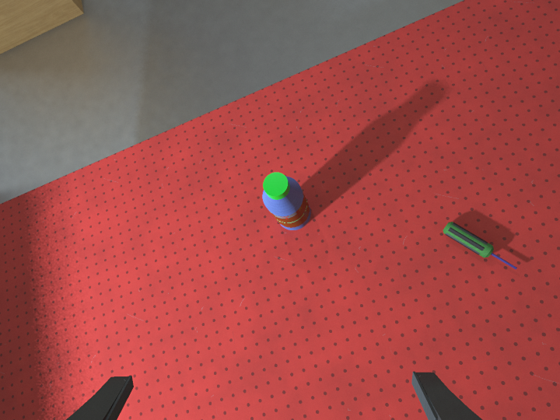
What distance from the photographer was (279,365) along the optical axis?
18.86 inches

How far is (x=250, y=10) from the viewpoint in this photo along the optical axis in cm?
175.8

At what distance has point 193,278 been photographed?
54.1cm

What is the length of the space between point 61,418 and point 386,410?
449 mm

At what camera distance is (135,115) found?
1.716 m

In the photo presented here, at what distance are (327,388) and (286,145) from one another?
1.143 feet

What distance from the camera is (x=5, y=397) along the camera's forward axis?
0.550 meters

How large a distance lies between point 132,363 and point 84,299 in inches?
5.19

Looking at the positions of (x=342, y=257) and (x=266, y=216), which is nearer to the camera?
(x=342, y=257)

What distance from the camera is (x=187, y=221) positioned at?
0.572 meters

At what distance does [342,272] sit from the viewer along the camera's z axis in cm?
49.7

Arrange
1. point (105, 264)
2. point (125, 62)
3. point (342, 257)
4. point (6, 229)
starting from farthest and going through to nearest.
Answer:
point (125, 62) > point (6, 229) > point (105, 264) > point (342, 257)

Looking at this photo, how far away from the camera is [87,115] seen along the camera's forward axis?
178.2 cm

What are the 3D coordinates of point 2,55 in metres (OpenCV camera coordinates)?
(-1.557, -0.867, 2.060)

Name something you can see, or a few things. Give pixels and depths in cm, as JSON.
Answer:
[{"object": "screwdriver", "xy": [471, 241], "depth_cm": 45.5}, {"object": "bottle", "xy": [285, 201], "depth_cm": 44.0}]

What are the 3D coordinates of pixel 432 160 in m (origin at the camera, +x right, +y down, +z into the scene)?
(0.214, -0.070, 0.517)

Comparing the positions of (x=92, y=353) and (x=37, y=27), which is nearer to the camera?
(x=92, y=353)

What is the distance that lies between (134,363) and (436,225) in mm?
463
